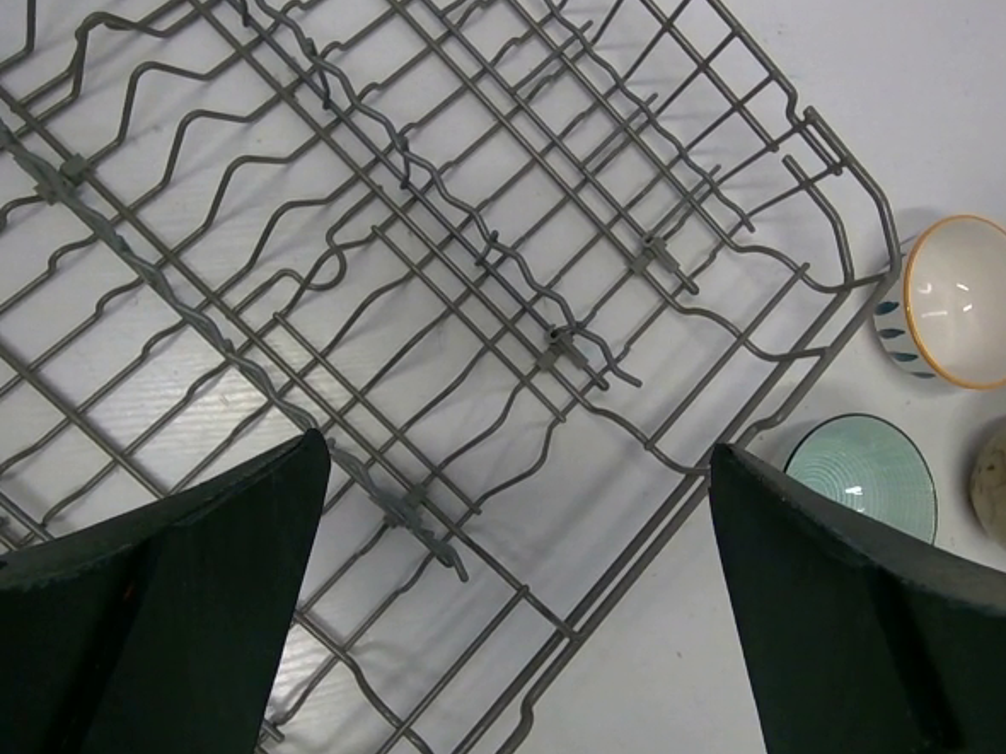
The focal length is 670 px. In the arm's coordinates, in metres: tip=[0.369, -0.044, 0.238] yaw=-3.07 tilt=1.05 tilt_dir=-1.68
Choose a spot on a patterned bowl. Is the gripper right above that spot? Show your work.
Patterned bowl: pixel (960, 319)
Going straight down, the gripper lands at: (413, 461)
Gap right in the image ≈ 0.377 m
Gap up in the image ≈ 0.103 m
Image right, in the arm's axes = (cos(yaw), sin(yaw)) = (cos(-3.07), sin(-3.07)) = (-0.997, -0.072)
Image up, in the arm's axes = (-sin(yaw), cos(yaw)) = (0.072, -0.997)
Move = gap right * image right + gap up * image up = 0.377 * (-0.997, -0.072) + 0.103 * (0.072, -0.997) = (-0.368, -0.130) m
Goal = tip + move = (0.369, -0.044) + (-0.368, -0.130) = (0.001, -0.174) m
Distance to move = sqrt((-0.368)^2 + (-0.130)^2) = 0.390 m
Lined up (within 0.02 m)? 0.390 >= 0.02, so no
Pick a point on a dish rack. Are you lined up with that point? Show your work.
Dish rack: pixel (532, 214)
Going straight down, the gripper lands at: (413, 461)
Gap right in the image ≈ 0.064 m
Gap up in the image ≈ 0.146 m
Image right, in the arm's axes = (cos(yaw), sin(yaw)) = (cos(-3.07), sin(-3.07)) = (-0.997, -0.072)
Image up, in the arm's axes = (-sin(yaw), cos(yaw)) = (0.072, -0.997)
Move = gap right * image right + gap up * image up = 0.064 * (-0.997, -0.072) + 0.146 * (0.072, -0.997) = (-0.053, -0.150) m
Goal = tip + move = (0.369, -0.044) + (-0.053, -0.150) = (0.316, -0.194) m
Distance to move = sqrt((-0.053)^2 + (-0.150)^2) = 0.159 m
Lined up (within 0.02 m)? 0.159 >= 0.02, so no
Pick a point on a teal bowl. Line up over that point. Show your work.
Teal bowl: pixel (858, 458)
Going straight down, the gripper lands at: (413, 461)
Gap right in the image ≈ 0.266 m
Gap up in the image ≈ 0.005 m
Image right, in the arm's axes = (cos(yaw), sin(yaw)) = (cos(-3.07), sin(-3.07)) = (-0.997, -0.072)
Image up, in the arm's axes = (-sin(yaw), cos(yaw)) = (0.072, -0.997)
Move = gap right * image right + gap up * image up = 0.266 * (-0.997, -0.072) + 0.005 * (0.072, -0.997) = (-0.265, -0.024) m
Goal = tip + move = (0.369, -0.044) + (-0.265, -0.024) = (0.104, -0.068) m
Distance to move = sqrt((-0.265)^2 + (-0.024)^2) = 0.266 m
Lined up already (within 0.02 m)? 0.266 >= 0.02, so no
